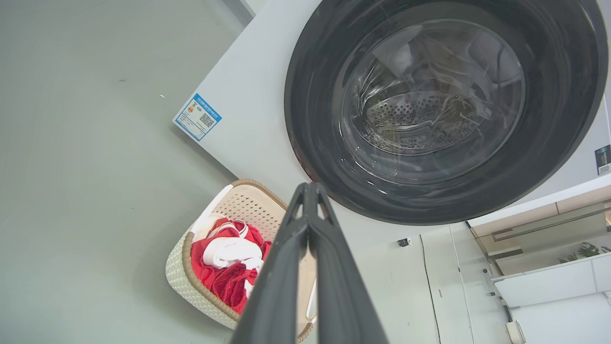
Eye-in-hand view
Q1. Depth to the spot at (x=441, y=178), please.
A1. The camera is 481 mm from the spot at (x=441, y=178).

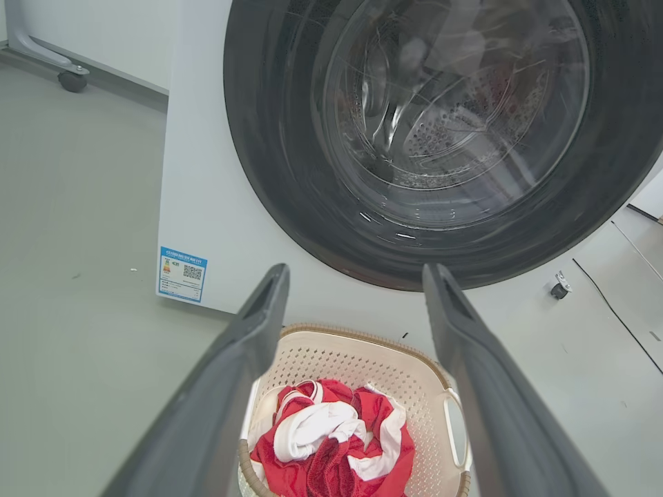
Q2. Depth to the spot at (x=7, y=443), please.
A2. The camera is 392 mm from the spot at (x=7, y=443).

